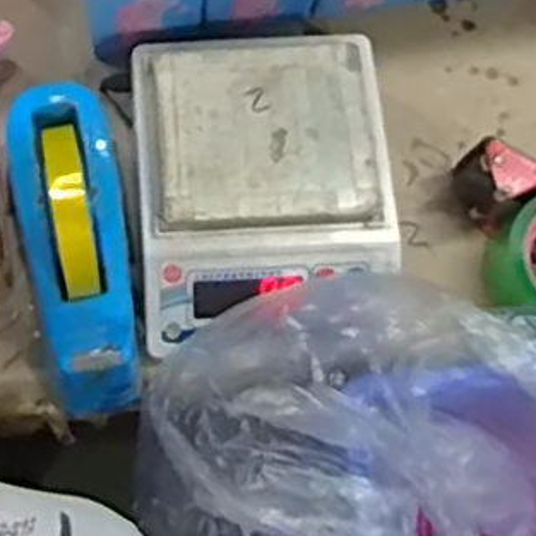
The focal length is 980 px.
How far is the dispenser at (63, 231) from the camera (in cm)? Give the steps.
Opposite edges: (43, 84), (109, 416)
Physical span ≈ 22.3 cm
Apparent span = √((109 - 43)² + (416 - 84)²) = 338 px
Distance = focal length · physical span / apparent span = 980 · 22.3 / 338 = 64.7 cm
